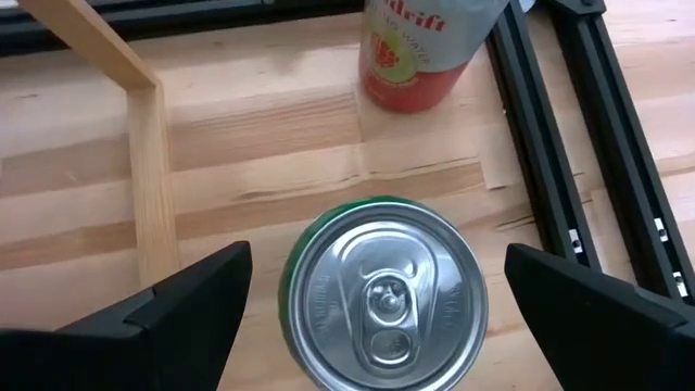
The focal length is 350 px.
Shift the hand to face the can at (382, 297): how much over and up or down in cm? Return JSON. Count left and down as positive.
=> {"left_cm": 0.3, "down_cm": 0.5}
